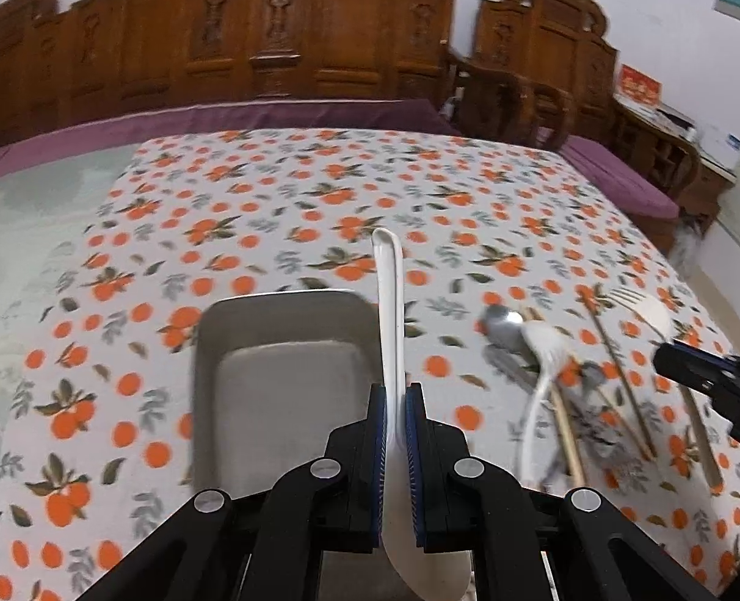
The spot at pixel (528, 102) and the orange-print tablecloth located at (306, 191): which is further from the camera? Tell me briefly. The spot at pixel (528, 102), it's more distant.
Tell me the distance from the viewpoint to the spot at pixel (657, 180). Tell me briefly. 107.1 cm from the camera.
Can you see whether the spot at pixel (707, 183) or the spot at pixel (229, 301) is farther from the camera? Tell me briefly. I'd go with the spot at pixel (707, 183).
